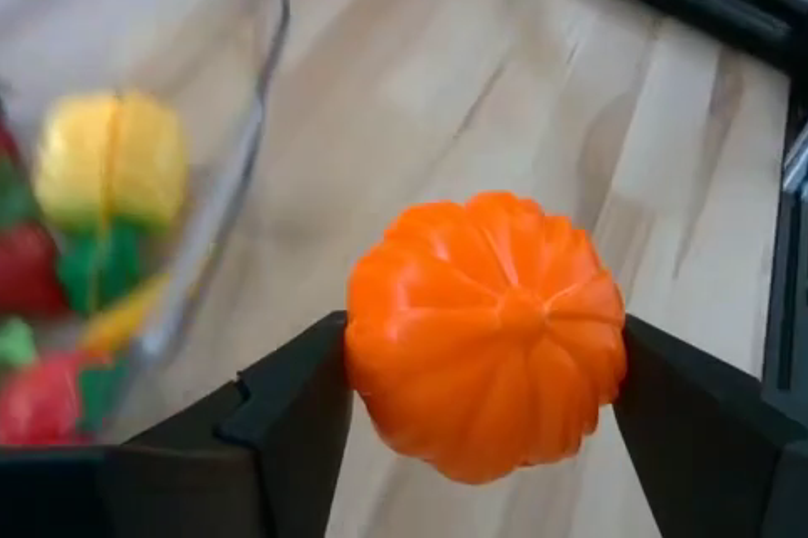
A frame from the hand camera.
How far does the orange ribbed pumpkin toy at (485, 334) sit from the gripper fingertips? 3.0 centimeters.
